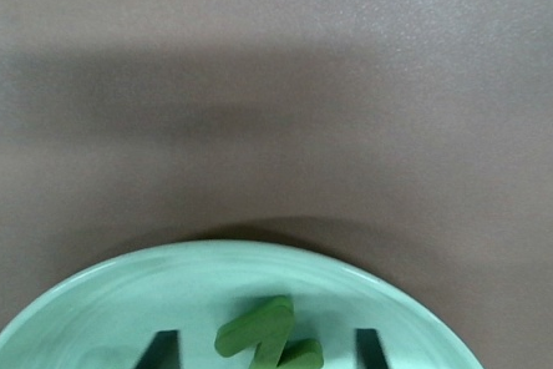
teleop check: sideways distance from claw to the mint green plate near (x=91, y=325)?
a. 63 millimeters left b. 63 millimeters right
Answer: a
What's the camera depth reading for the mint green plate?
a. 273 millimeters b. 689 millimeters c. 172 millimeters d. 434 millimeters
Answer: c
